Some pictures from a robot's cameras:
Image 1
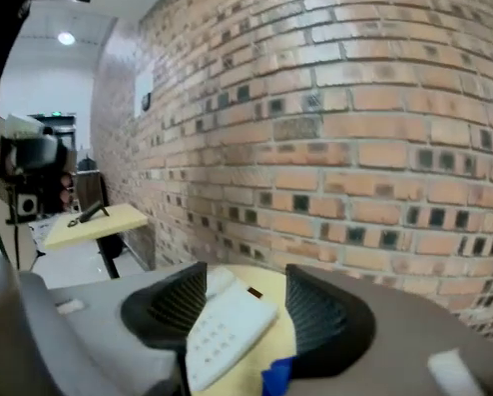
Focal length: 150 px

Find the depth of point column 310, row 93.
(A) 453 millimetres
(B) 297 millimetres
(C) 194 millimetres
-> B
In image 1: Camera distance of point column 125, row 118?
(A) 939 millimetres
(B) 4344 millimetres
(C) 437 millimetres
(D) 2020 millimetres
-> A
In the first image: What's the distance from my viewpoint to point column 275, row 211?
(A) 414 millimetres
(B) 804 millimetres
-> A
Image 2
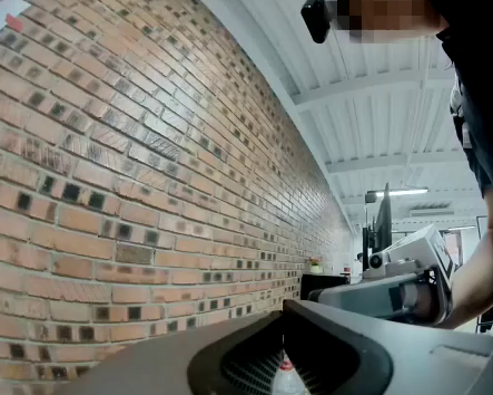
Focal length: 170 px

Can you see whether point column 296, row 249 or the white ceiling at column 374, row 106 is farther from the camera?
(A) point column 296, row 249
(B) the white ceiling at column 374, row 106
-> B
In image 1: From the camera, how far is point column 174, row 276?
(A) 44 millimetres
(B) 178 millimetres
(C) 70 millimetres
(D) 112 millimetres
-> C
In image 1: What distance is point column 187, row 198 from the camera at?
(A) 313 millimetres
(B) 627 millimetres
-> B
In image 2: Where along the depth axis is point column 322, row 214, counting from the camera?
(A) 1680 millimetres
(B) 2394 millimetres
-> B
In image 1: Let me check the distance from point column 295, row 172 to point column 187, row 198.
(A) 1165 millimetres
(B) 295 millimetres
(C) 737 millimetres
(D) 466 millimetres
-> D
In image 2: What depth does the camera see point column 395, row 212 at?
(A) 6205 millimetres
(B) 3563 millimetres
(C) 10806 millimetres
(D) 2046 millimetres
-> B
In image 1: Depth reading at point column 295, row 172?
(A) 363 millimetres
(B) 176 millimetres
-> A
